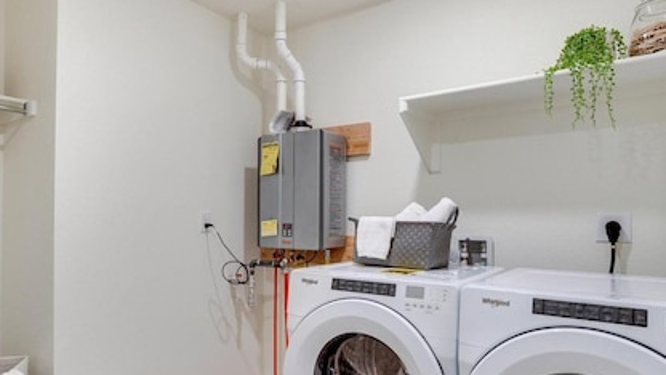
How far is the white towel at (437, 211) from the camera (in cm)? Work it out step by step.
Edge pixels: (422, 220), (450, 198)
Actual size: about 14.5 cm
Apparent size = sqrt((450 - 422)^2 + (220 - 198)^2) = 36 px
Focal length: about 460 px
Distance from the camera = focal length * actual size / apparent size = 460 * 14.5 / 36 = 185.3 cm
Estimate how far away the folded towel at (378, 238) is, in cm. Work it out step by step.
Edge pixels: (377, 216), (377, 260)
Actual size: about 17.9 cm
Apparent size = 260 - 216 = 44 px
Distance from the camera = focal length * actual size / apparent size = 460 * 17.9 / 44 = 187.1 cm
